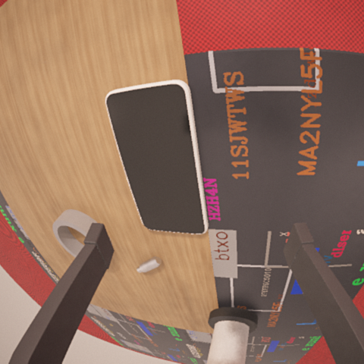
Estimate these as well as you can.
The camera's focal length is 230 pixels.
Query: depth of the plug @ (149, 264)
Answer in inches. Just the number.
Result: 11.5
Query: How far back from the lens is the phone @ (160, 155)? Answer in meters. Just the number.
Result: 0.198
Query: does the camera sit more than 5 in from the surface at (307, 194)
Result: yes
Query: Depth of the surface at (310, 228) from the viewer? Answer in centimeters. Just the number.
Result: 20.6
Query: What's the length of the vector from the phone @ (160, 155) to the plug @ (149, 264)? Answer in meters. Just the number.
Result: 0.167
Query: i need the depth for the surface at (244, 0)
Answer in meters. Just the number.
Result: 0.537
